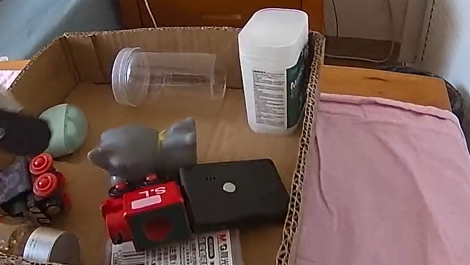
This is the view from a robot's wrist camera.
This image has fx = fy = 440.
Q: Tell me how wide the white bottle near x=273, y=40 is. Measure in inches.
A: Roughly 1.9 in
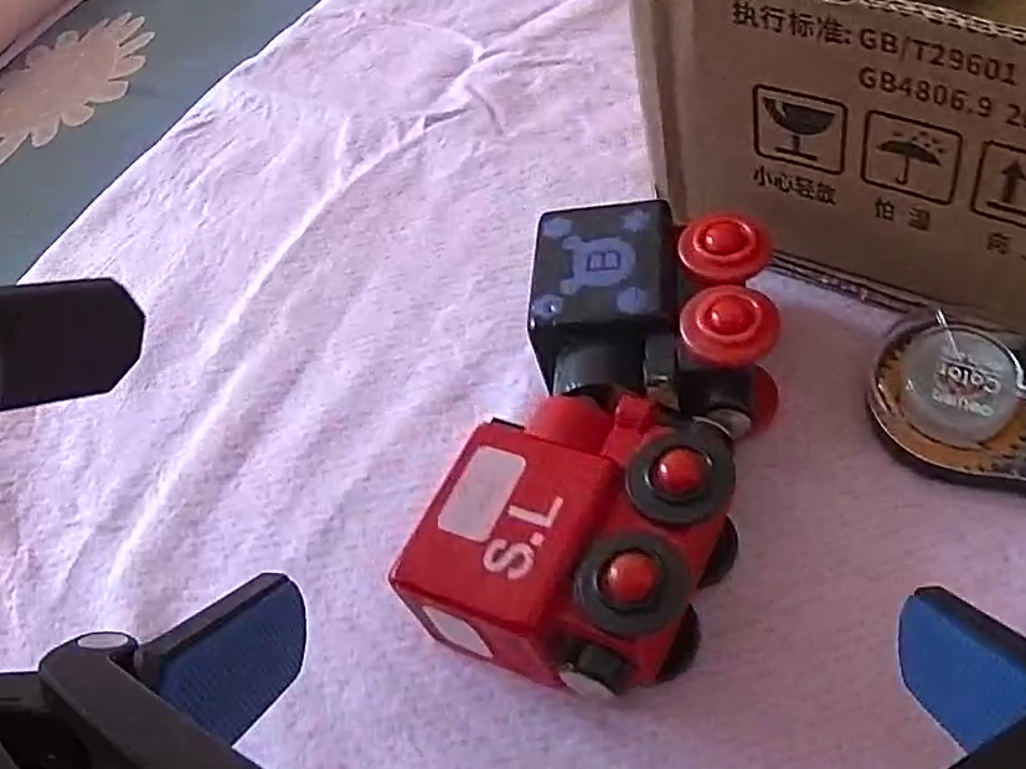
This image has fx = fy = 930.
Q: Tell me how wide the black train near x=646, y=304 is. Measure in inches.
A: Roughly 2.0 in
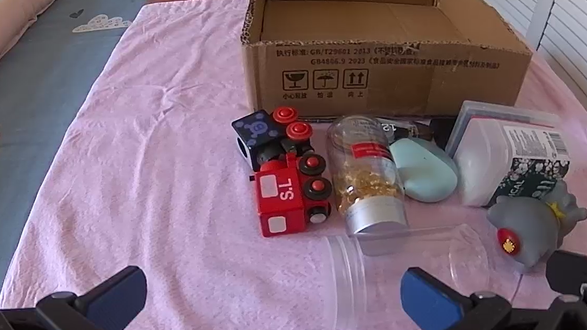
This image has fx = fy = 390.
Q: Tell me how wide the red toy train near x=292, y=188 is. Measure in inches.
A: Roughly 2.0 in
